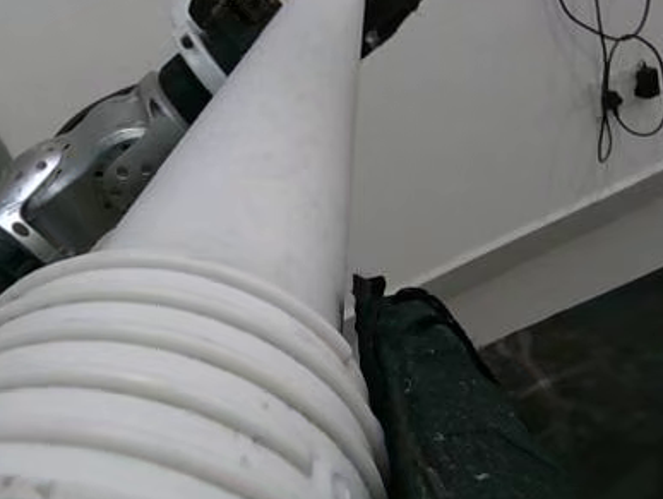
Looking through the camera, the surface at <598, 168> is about 140.8 centimeters away.
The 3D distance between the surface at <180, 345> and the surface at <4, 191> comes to 27.0 centimeters.
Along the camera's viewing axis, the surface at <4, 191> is 30.3 centimeters out.
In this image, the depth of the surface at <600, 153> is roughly 139.6 centimeters.
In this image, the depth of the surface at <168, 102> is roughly 29.8 centimeters.
